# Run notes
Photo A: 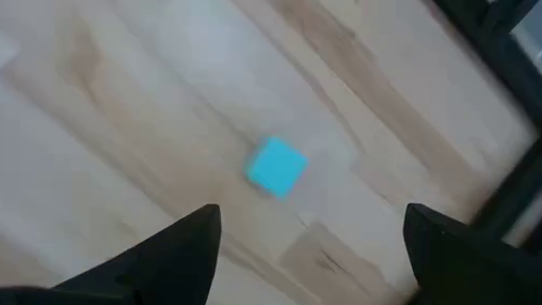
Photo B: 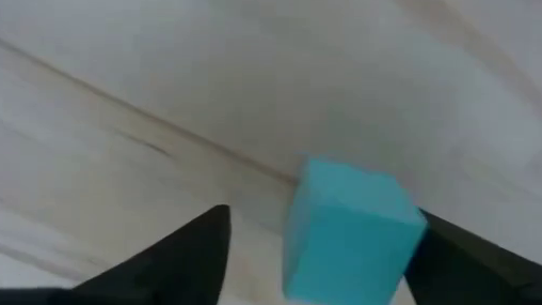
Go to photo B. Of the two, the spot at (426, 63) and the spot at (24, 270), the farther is the spot at (24, 270).
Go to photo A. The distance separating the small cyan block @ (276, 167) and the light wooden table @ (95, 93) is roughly 0.125 m.
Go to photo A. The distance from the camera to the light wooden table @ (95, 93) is 0.224 m.
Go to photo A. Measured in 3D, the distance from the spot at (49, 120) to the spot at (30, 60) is 0.037 m.
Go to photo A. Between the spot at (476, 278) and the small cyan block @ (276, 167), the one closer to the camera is the spot at (476, 278).
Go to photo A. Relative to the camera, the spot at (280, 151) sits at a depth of 0.220 m.
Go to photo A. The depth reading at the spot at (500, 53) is 0.262 m.
